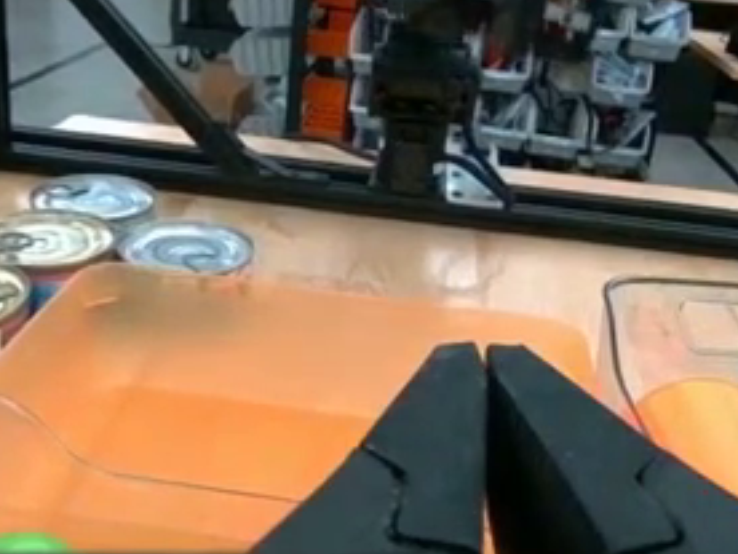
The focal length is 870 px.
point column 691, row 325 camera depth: 60.1 cm
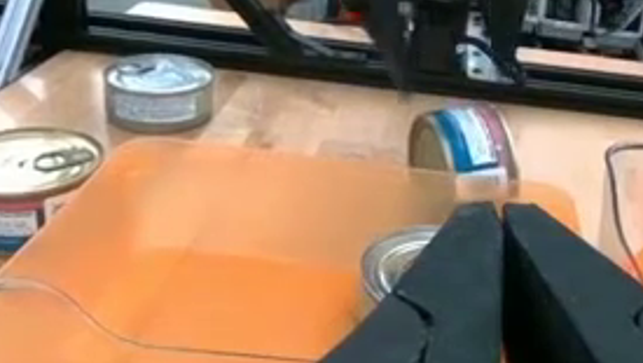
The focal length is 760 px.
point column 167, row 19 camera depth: 73.2 cm
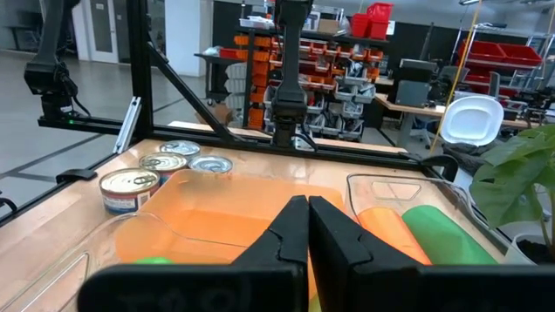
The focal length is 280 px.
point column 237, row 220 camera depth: 44.0 cm
